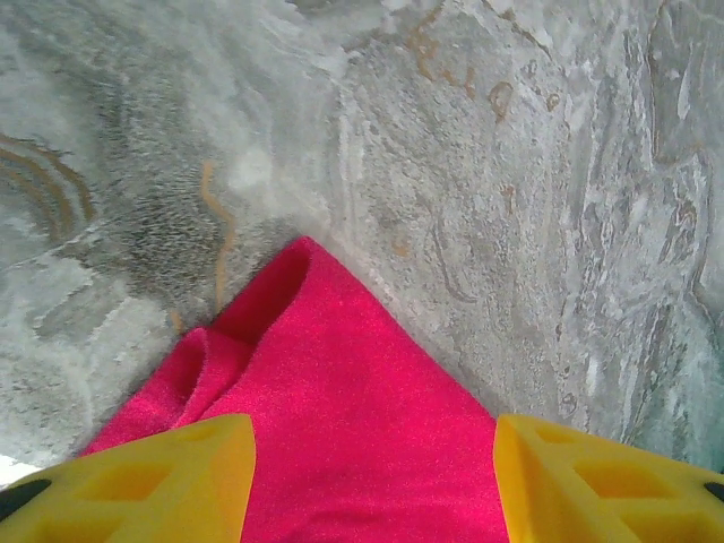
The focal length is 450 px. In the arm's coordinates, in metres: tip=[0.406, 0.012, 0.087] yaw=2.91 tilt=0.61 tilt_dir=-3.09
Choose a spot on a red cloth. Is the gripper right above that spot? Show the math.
Red cloth: pixel (376, 446)
Spot straight below the gripper: (261, 333)
Gap right in the picture ≈ 0.045 m
Gap up in the picture ≈ -0.062 m
Picture right, in the arm's axes = (cos(yaw), sin(yaw)) = (cos(2.91), sin(2.91)) = (-0.973, 0.230)
Picture up, in the arm's axes = (-sin(yaw), cos(yaw)) = (-0.230, -0.973)
Move = gap right · picture right + gap up · picture up = 0.045 · (-0.973, 0.230) + (-0.062) · (-0.230, -0.973) = (-0.030, 0.071) m
Target = tip + move = (0.406, 0.012) + (-0.030, 0.071) = (0.376, 0.083) m
Length of the move = √((-0.030)² + 0.071²) = 0.077 m
Lined up (within 0.02 m)? 0.077 ≥ 0.02, so no
